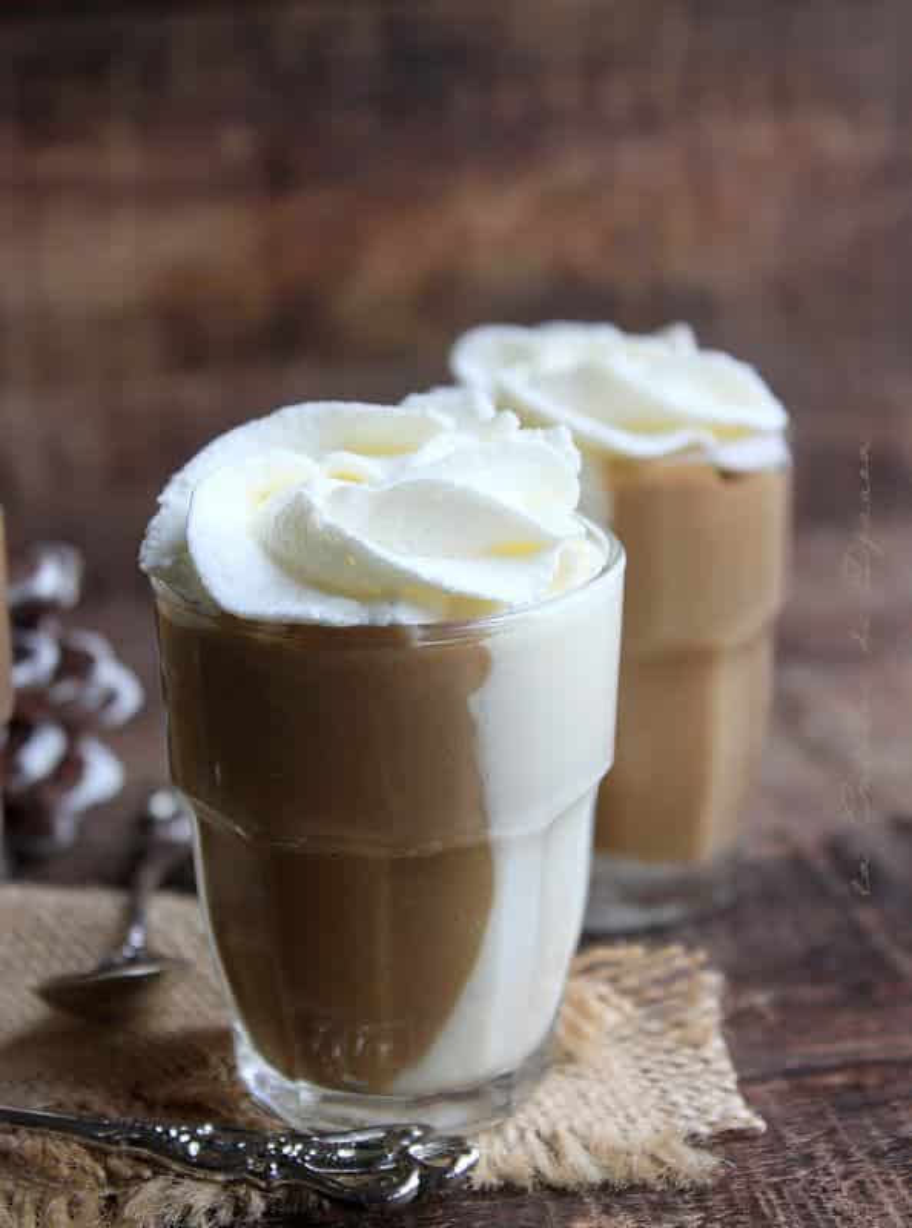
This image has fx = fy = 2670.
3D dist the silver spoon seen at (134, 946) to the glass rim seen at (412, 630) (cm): 12.6
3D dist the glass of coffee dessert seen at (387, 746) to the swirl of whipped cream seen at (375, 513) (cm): 3.6
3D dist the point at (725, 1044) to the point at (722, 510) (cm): 10.3
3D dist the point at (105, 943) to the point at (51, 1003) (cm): 2.9
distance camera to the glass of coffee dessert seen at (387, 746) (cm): 41.5
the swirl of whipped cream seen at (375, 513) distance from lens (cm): 41.6
